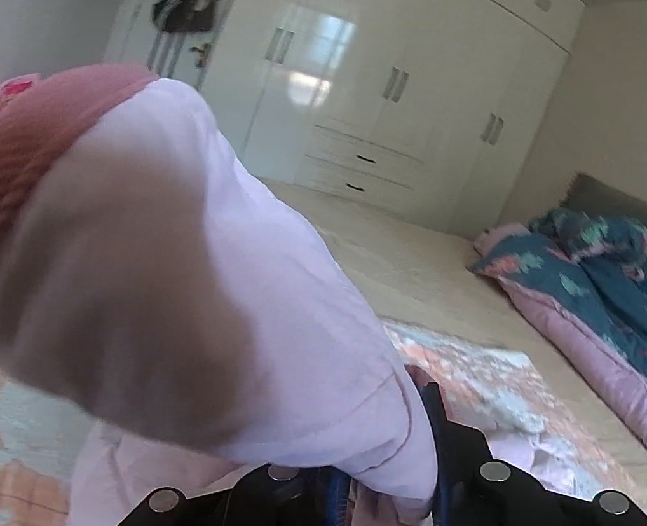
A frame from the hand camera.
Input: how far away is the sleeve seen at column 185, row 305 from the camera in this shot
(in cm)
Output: 5.7
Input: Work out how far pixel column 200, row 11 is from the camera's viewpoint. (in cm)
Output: 237.3
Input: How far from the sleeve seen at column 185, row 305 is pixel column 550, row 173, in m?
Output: 2.963
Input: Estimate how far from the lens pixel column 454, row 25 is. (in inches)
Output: 87.8
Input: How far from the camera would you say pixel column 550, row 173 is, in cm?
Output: 243.8
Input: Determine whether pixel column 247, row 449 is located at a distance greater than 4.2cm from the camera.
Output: Yep
